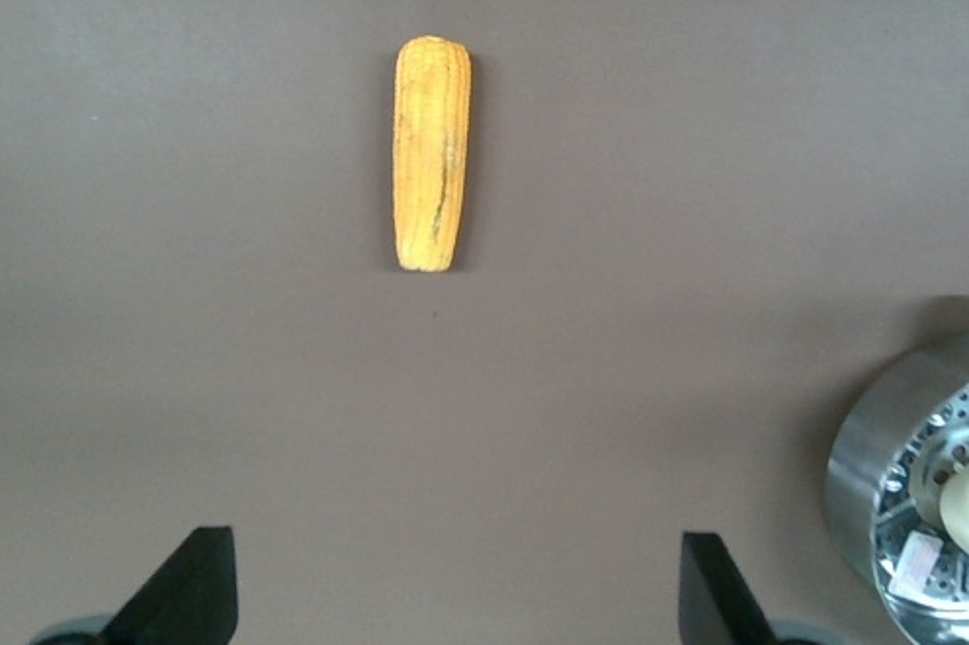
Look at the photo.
<question>Let's figure out how wide the corn is. Reply in plain English.</question>
<answer>The corn: about 4.9 cm.</answer>
<question>What is the length of the corn at its widest or tallest, whichever is longer? Reply in plain English.</question>
<answer>Approximately 15.4 cm.</answer>
<question>Work out how far the corn is from the camera's viewpoint. Reply in plain English.</question>
<answer>Somewhere near 49.5 cm.</answer>
